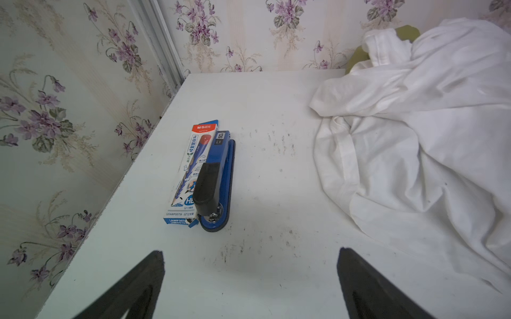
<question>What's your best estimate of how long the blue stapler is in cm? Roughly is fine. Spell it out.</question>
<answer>Fifteen centimetres</answer>
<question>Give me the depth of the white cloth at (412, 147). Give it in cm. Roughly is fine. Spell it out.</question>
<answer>Twenty-one centimetres</answer>
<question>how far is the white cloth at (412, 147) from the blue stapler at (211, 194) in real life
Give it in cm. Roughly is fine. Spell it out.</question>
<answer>Twenty-four centimetres</answer>
